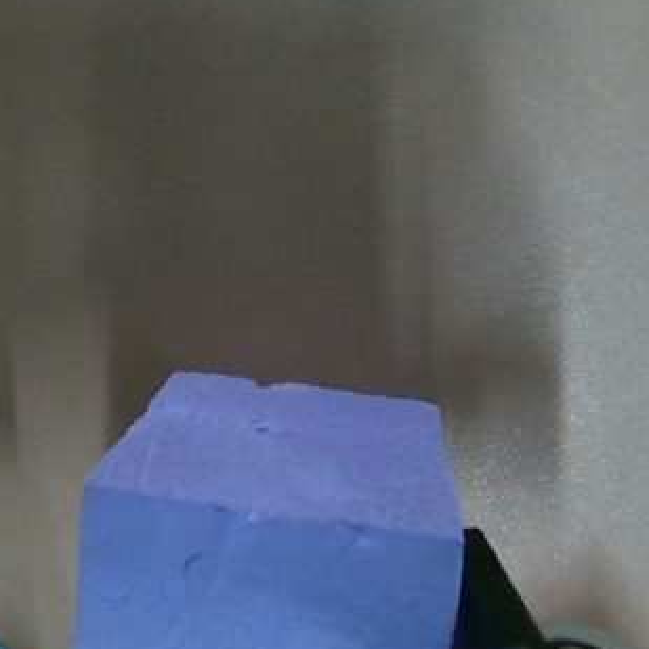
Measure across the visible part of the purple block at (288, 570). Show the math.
Real size ≈ 5.4 cm
Opposite edges: (81, 557), (459, 581)
Size in pixels = sqrt((459 - 81)^2 + (581 - 557)^2) = 379 px
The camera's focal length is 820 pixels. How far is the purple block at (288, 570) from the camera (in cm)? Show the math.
Depth = focal length * real size / size in pixels = 820 * 5.4 / 379 = 11.7 cm
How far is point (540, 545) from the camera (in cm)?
16.9
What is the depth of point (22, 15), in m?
0.172
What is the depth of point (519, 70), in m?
0.159
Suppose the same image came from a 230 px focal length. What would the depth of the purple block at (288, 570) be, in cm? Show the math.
Depth = focal length * real size / size in pixels = 230 * 5.4 / 379 = 3.3 cm
